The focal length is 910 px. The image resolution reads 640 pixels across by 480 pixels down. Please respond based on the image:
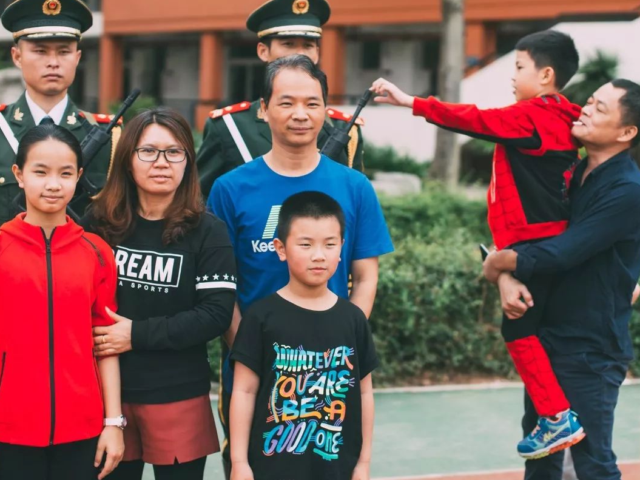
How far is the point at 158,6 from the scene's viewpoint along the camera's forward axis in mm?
24263

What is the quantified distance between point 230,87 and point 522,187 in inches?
909

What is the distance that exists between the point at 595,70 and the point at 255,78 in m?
12.7

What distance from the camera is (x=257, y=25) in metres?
4.07

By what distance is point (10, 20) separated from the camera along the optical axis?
3628 mm

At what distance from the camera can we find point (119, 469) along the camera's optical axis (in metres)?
3.17

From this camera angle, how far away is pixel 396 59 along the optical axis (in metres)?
22.8

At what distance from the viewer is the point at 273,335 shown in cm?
294

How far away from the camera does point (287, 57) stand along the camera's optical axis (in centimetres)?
326

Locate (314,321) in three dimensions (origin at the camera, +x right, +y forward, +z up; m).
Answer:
(-0.02, 2.96, -0.27)

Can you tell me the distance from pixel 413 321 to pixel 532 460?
266 cm

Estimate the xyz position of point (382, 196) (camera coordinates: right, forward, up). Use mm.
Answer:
(618, 8978, 432)

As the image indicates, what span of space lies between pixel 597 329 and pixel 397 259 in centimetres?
344

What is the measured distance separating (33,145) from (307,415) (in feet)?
4.07

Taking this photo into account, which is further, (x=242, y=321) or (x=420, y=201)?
(x=420, y=201)

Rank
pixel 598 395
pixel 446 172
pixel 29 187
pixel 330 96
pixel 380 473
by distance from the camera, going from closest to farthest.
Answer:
pixel 29 187, pixel 598 395, pixel 380 473, pixel 446 172, pixel 330 96

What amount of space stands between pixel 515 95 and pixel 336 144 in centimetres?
78

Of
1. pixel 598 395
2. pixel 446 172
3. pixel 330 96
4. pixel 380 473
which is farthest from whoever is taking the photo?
pixel 330 96

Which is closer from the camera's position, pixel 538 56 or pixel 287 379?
pixel 287 379

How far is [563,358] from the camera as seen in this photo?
3545 millimetres

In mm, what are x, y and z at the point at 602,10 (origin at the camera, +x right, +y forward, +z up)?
(5658, 18210, 4603)

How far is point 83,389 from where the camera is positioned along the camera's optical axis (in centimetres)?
289
